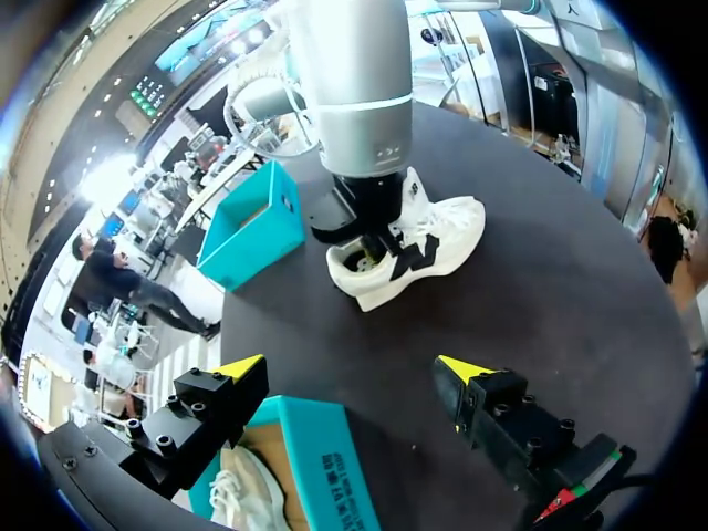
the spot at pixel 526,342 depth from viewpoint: 253 millimetres
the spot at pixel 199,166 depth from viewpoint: 4396 millimetres
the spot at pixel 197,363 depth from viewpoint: 1849 millimetres
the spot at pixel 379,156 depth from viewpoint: 189 millimetres
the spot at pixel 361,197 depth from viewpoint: 242 millimetres
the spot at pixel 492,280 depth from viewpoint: 326 millimetres
